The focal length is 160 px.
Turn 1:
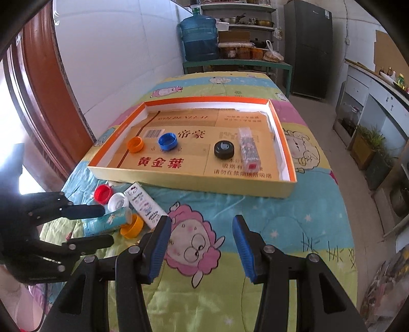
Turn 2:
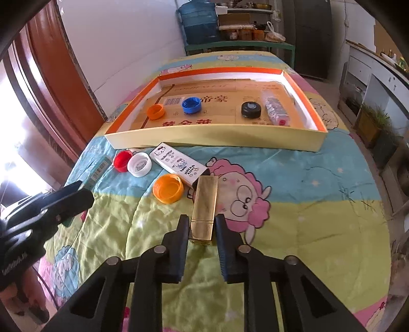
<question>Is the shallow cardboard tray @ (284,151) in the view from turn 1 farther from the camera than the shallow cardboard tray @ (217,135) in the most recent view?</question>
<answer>yes</answer>
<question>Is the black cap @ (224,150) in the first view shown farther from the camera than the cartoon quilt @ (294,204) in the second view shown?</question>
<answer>yes</answer>
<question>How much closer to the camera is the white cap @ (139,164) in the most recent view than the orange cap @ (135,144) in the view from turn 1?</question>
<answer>3.2 inches</answer>
